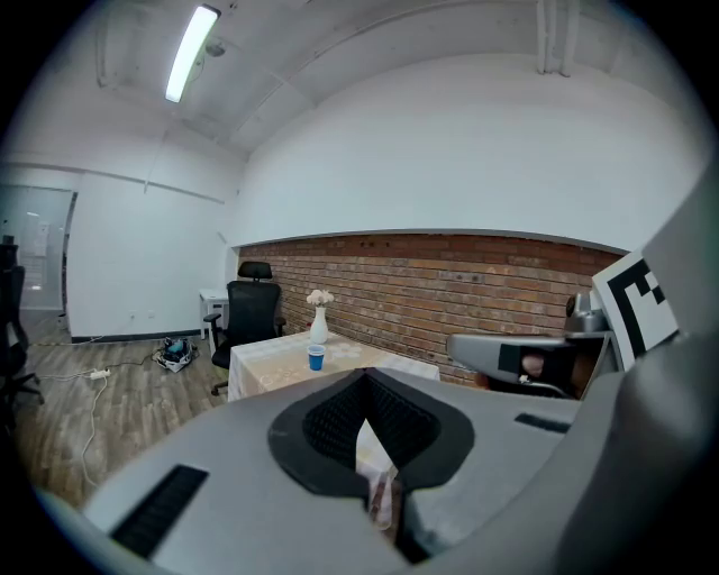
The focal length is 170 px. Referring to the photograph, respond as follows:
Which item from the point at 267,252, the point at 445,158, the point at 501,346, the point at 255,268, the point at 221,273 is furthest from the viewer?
the point at 221,273

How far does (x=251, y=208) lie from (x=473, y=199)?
244.4cm

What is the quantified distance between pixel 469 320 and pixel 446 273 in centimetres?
28.8

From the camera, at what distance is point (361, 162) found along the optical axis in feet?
3.420

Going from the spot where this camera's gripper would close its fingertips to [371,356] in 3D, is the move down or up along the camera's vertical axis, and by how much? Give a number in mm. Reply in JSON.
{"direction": "down", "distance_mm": 306}

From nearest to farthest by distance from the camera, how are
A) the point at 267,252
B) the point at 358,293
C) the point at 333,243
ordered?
the point at 358,293 < the point at 333,243 < the point at 267,252

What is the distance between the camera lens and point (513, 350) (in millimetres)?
85

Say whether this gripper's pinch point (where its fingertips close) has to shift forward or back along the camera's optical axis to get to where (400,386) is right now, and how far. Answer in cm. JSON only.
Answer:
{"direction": "back", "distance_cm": 2.8}

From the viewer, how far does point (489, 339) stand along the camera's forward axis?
9.8 centimetres

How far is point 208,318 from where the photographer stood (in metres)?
1.003

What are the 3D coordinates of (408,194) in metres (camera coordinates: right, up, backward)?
(0.267, 0.512, -0.870)

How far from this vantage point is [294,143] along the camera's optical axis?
151.2cm

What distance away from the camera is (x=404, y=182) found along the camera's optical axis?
880 millimetres

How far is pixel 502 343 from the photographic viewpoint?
0.302 feet

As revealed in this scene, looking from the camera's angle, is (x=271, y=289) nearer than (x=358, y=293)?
No

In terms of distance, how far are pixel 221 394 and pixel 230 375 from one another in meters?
0.890

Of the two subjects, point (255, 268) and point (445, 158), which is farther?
point (255, 268)

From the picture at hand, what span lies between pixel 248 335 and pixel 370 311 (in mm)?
1216

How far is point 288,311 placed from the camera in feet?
5.278

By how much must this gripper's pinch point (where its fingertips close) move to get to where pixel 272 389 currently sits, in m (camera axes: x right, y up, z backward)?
(-0.301, -0.291, -0.365)

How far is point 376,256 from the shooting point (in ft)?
3.684

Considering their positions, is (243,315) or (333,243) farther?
(243,315)

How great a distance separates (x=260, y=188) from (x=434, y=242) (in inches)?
86.80

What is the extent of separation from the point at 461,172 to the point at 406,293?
2.471 ft

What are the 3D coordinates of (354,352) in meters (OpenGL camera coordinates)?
(-0.034, -0.348, -0.851)

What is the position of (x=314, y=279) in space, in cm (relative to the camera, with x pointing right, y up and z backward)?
(-40.2, 5.6, -142.6)

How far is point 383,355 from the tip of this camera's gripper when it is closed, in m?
0.808
